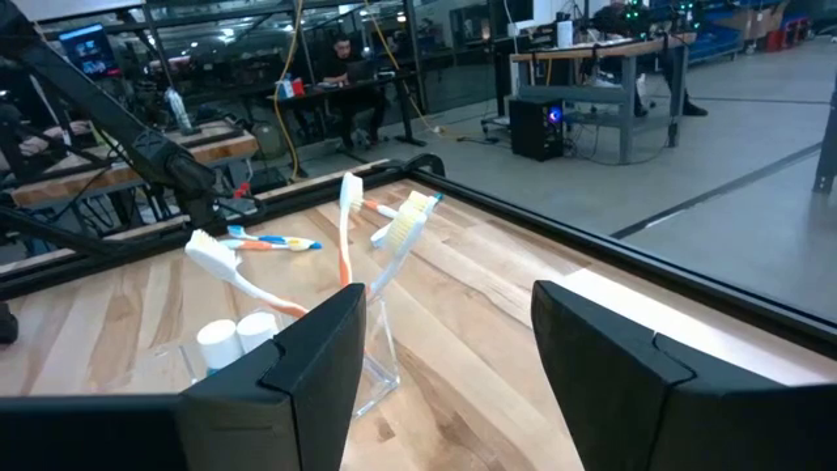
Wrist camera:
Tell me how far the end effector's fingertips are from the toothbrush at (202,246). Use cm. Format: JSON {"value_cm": 16.9}
